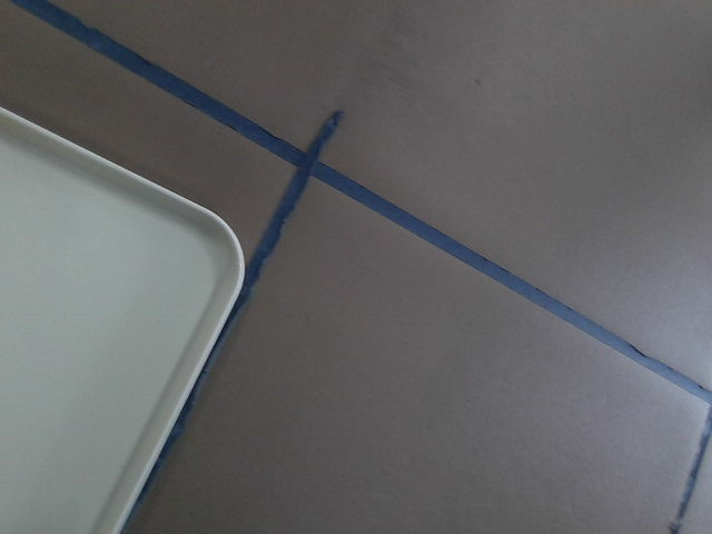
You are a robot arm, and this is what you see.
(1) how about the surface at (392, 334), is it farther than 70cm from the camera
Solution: no
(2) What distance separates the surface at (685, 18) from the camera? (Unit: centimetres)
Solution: 43.0
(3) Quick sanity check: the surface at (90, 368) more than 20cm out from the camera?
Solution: yes
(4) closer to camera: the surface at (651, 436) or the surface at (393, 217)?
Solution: surface at (393, 217)
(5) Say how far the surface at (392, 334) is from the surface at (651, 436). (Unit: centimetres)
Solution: 24.4
